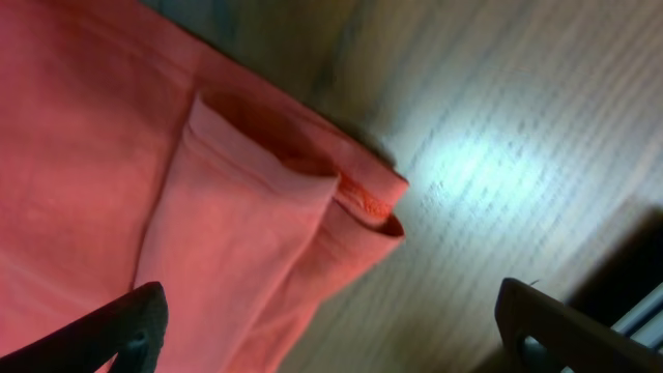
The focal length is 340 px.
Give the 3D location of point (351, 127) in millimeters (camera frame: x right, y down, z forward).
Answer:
(10, -24, 139)

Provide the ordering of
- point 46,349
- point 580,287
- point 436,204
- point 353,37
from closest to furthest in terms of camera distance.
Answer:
point 46,349 < point 353,37 < point 436,204 < point 580,287

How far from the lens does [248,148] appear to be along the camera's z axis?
0.363 ft

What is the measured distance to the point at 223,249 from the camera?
0.139 meters

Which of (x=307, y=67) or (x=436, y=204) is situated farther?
(x=436, y=204)

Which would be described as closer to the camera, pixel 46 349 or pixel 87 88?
pixel 46 349

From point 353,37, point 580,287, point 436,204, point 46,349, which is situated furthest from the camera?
point 580,287

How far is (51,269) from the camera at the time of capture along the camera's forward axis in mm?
170

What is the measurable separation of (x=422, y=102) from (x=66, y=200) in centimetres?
16.2

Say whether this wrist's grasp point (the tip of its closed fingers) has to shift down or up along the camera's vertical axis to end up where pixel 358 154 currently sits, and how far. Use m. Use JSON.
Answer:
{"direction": "up", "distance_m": 0.046}

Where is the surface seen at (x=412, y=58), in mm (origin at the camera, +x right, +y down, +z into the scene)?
(32, -48, 126)

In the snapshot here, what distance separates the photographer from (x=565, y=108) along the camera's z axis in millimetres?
134

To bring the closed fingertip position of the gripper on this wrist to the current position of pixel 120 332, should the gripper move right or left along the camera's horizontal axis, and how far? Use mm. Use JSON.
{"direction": "left", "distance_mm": 48}

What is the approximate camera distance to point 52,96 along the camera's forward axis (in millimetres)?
132

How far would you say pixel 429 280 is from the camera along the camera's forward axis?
0.175 meters

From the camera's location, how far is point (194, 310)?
0.156 metres

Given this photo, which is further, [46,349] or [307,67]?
[307,67]

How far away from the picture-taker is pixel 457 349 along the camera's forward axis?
198mm

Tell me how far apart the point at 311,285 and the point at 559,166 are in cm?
12.0

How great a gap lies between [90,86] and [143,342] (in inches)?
3.97

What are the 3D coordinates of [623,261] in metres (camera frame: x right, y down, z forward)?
(0.148, 0.038, 0.167)

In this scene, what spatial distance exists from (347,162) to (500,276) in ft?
0.359

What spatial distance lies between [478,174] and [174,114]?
13.0 cm

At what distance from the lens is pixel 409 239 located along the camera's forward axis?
164 millimetres

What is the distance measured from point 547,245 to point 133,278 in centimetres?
20.9

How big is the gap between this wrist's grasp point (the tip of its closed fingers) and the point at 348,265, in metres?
0.044

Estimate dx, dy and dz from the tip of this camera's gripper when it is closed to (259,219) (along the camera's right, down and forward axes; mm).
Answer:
(-26, -22, 34)
